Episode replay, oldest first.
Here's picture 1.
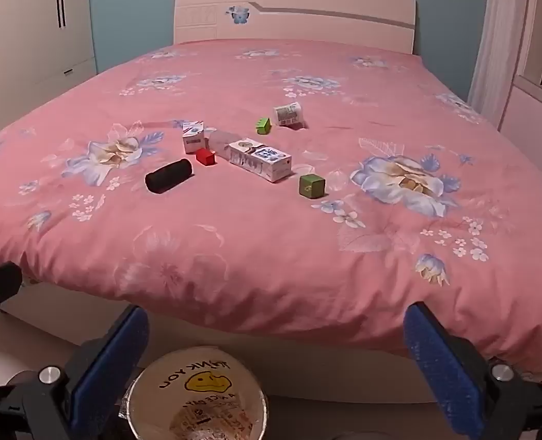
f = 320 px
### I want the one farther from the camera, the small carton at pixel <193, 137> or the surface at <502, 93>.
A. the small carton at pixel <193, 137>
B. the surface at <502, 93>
B.

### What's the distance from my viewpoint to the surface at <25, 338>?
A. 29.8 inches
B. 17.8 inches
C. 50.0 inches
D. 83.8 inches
A.

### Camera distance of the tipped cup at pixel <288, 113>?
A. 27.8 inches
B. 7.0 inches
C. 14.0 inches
A.

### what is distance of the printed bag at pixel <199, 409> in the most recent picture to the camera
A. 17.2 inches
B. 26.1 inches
B.

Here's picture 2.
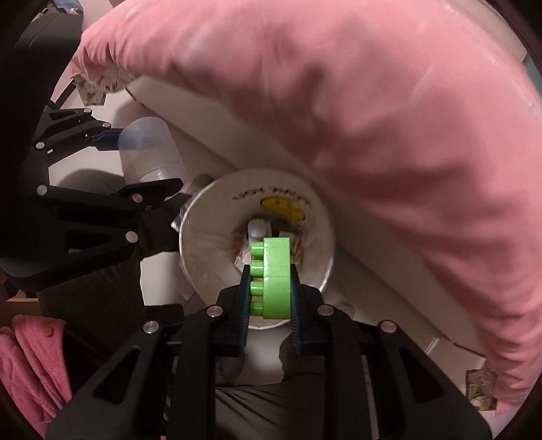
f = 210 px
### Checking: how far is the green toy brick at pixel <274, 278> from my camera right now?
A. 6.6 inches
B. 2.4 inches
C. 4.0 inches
C.

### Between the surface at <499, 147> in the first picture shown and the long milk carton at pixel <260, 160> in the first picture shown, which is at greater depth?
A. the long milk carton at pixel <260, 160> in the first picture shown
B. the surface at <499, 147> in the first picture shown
B.

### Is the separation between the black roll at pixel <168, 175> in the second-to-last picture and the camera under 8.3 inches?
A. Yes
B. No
B.

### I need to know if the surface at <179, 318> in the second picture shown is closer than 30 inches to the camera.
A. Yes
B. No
A.

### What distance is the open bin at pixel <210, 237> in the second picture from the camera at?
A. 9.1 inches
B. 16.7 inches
B.

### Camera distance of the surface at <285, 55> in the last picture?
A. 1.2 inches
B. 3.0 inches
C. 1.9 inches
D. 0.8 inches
B.

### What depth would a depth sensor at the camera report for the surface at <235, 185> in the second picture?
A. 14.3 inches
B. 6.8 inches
A.

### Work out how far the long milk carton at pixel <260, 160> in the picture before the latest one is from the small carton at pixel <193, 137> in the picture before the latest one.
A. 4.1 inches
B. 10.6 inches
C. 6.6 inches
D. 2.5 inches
C.

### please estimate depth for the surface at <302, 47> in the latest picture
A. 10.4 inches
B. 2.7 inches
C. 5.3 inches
B.

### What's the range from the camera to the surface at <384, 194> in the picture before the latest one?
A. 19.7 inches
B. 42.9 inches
A.

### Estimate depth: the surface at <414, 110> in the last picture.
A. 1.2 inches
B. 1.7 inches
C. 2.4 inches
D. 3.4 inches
C.

